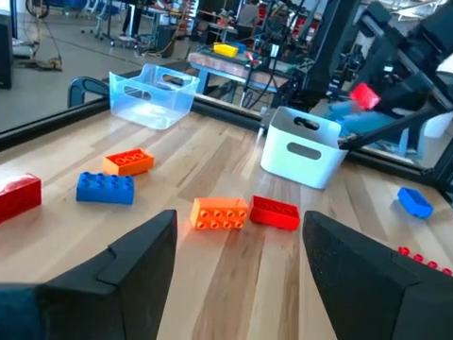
[request] How far is the red block seen at [7, 198] from the orange block seen at [217, 212] (metres)?
[reply] Straight line: 0.214 meters.
[request] Please work out how wide the orange block seen at [217, 212] is. Answer in metres.
[reply] Maybe 0.035 meters.
[request] wondering how long the blue block seen at [101, 188] is
Answer in metres.
[reply] Somewhere around 0.062 meters.
[request] The orange block seen at [217, 212] — real length (metres)?
[reply] Estimated 0.067 meters.
[request] Is the blue block seen at [101, 188]'s width under 0.02 meters? (Y/N)
[reply] N
